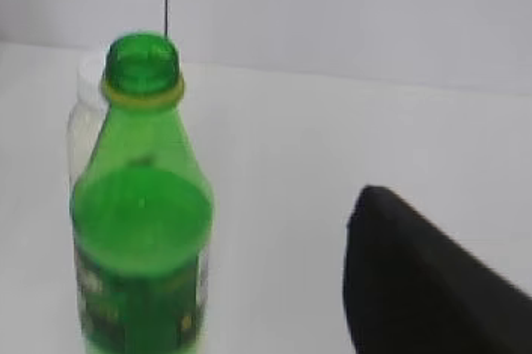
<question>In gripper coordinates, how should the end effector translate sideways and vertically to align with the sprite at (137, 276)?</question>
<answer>Move the gripper 0.010 metres to the left and 0.107 metres down.</answer>
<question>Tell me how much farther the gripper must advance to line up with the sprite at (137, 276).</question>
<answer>The sprite at (137, 276) is 0.130 metres ahead.</answer>
